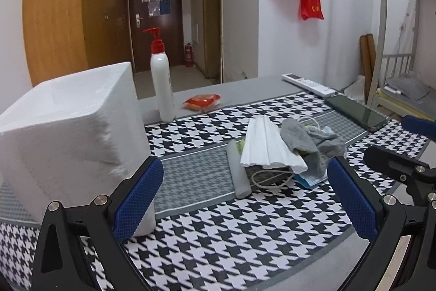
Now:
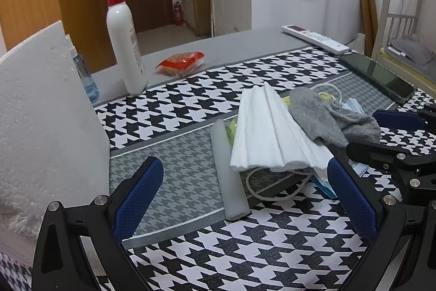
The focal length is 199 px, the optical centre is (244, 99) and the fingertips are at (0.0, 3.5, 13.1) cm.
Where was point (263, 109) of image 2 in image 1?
[261, 130]
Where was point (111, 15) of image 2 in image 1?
[154, 61]
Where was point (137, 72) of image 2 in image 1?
[171, 105]
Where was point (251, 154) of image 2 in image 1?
[252, 157]
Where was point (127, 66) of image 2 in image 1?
[164, 100]
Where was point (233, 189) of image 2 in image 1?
[241, 179]
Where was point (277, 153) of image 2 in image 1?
[266, 156]
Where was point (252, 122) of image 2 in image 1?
[254, 138]
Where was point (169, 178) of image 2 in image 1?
[197, 174]
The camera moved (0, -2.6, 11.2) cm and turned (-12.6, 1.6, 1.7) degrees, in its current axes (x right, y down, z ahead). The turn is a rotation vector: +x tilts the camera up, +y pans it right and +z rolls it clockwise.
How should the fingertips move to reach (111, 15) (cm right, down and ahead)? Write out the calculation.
In image 1: (154, 61)
Lens distortion: too large to triangulate
Depth by eye ≈ 21.6 cm
Right of the camera ≈ -18.8 cm
Down from the camera ≈ -11.8 cm
Offset = (right, down, depth) − fingertips = (-18.8, -11.8, 21.6) − (0.0, 3.5, 13.1) = (-18.8, -15.3, 8.5) cm
Between the fingers? no
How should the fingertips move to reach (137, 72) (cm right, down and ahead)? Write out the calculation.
In image 1: (171, 105)
Lens distortion: too large to triangulate
Depth by eye ≈ 27.6 cm
Right of the camera ≈ -16.8 cm
Down from the camera ≈ -4.2 cm
Offset = (right, down, depth) − fingertips = (-16.8, -4.2, 27.6) − (0.0, 3.5, 13.1) = (-16.8, -7.7, 14.5) cm
Between the fingers? no
